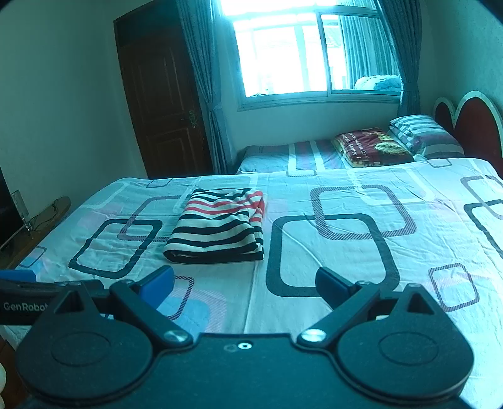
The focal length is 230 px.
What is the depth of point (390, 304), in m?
0.079
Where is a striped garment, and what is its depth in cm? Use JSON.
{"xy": [219, 226], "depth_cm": 51.8}
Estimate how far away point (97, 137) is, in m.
1.820
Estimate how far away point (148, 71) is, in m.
1.923
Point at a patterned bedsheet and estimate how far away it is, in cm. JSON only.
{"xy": [427, 222], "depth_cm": 46.0}
